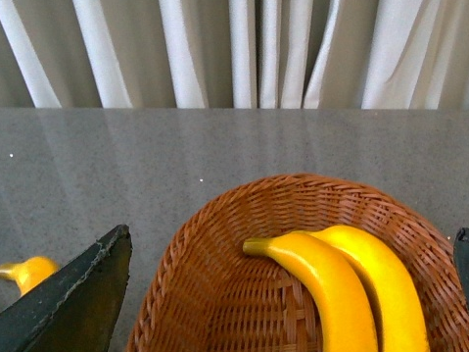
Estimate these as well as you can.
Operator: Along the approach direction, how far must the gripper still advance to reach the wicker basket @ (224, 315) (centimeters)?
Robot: roughly 13.6 centimeters
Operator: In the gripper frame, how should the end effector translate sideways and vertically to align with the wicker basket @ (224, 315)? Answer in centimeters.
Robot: left by 3.8 centimeters / down by 21.1 centimeters
